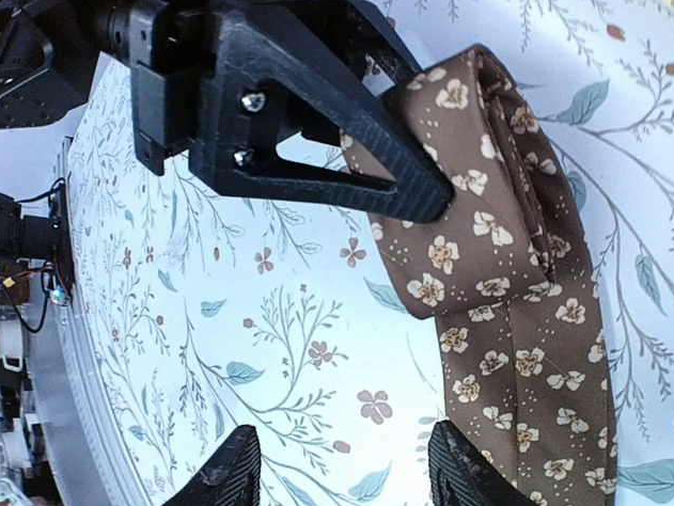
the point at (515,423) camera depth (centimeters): 11.3
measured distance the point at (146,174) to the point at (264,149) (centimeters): 22.1
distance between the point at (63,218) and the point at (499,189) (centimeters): 56.1
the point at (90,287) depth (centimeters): 34.8
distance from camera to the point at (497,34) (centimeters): 12.9
